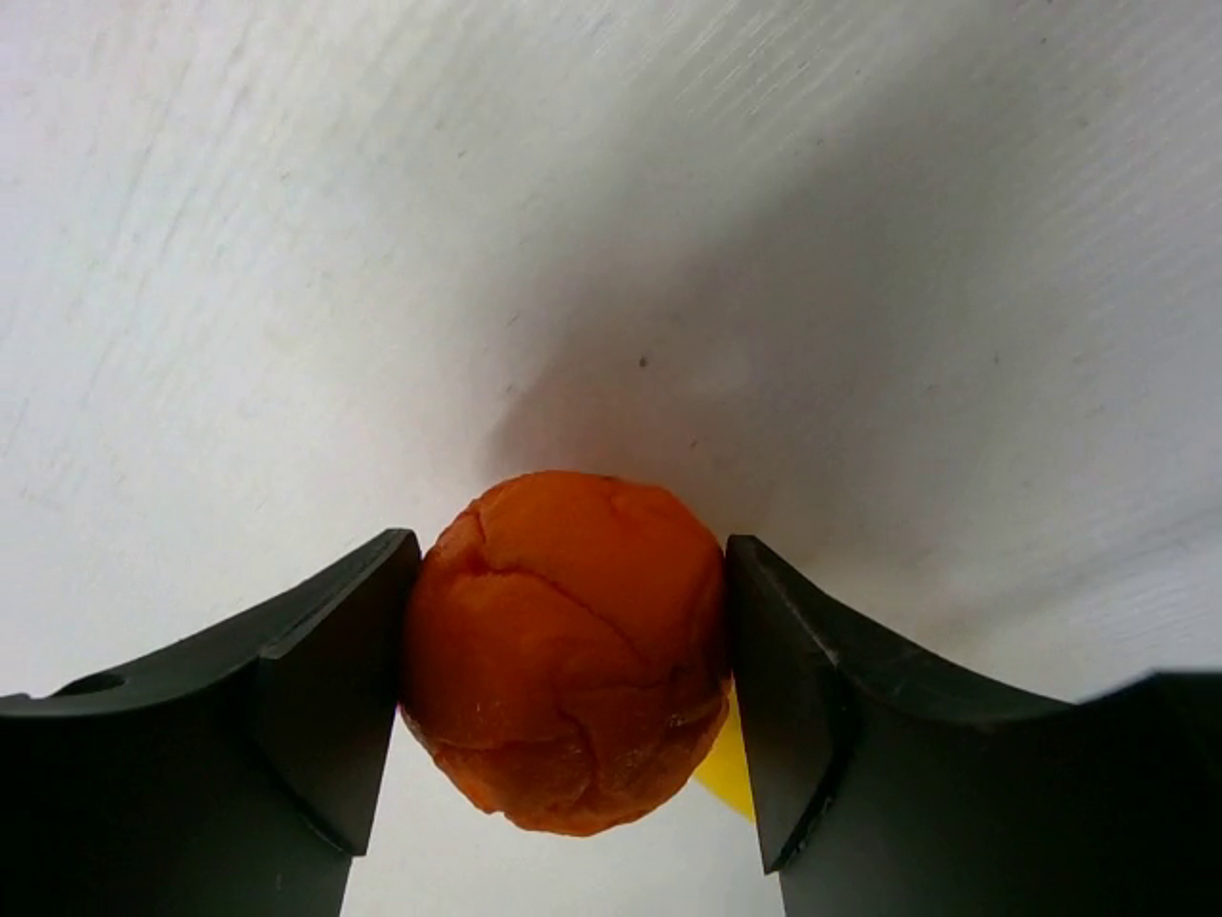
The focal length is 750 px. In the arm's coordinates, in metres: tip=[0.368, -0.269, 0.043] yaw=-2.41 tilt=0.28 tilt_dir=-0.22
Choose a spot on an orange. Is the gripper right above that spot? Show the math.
Orange: at (566, 669)
Where the gripper would land: (569, 550)
Offset right in the image ≈ 0.007 m
Offset up in the image ≈ 0.011 m, after correcting for the viewing angle (in raw pixels, the point is below the landing spot)
Image right, in the arm's axes = (cos(yaw), sin(yaw)) = (cos(-2.41), sin(-2.41)) = (-0.744, -0.668)
Image up, in the arm's axes = (-sin(yaw), cos(yaw)) = (0.668, -0.744)
Move = offset right × image right + offset up × image up = 0.007 × (-0.744, -0.668) + 0.011 × (0.668, -0.744) = (0.002, -0.013) m
Goal = tip + move = (0.368, -0.269) + (0.002, -0.013) = (0.370, -0.282) m
Distance to move = √(0.002² + (-0.013)²) = 0.013 m
Lined up (within 0.02 m)? 0.013 < 0.02, so yes
